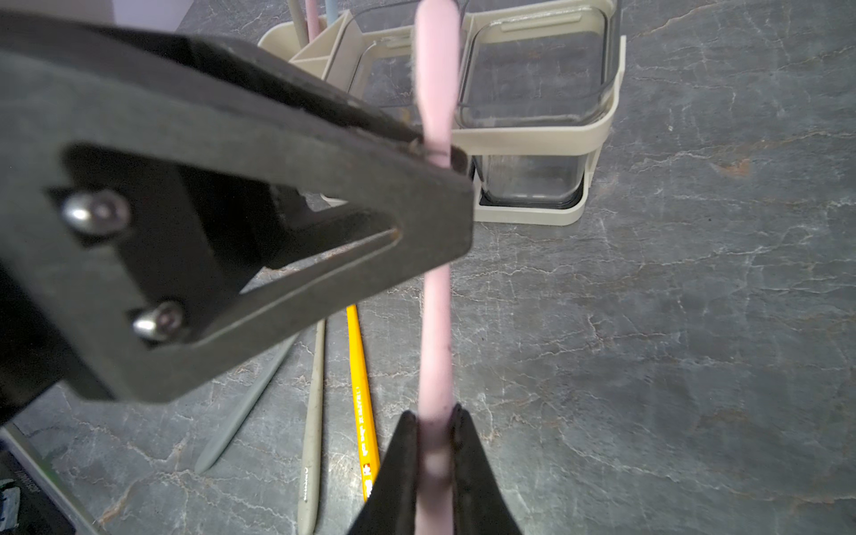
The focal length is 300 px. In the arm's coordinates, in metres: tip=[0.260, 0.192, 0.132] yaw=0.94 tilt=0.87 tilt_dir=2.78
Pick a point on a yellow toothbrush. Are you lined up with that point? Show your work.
Yellow toothbrush: at (367, 439)
Where the gripper would land if it went straight down: (431, 431)
Offset right in the picture ≈ -0.081 m
Offset up in the picture ≈ -0.021 m
Picture right, in the arm's axes = (cos(yaw), sin(yaw)) = (cos(0.94), sin(0.94)) = (0.590, 0.808)
Picture up, in the arm's axes = (-sin(yaw), cos(yaw)) = (-0.808, 0.590)
Move = offset right * picture right + offset up * picture up = -0.081 * (0.590, 0.808) + (-0.021) * (-0.808, 0.590) = (-0.031, -0.078) m
Goal = tip + move = (0.260, 0.192) + (-0.031, -0.078) = (0.229, 0.114) m
Distance to move = sqrt((-0.031)^2 + (-0.078)^2) = 0.084 m
Lined up (within 0.02 m)? 0.084 >= 0.02, so no
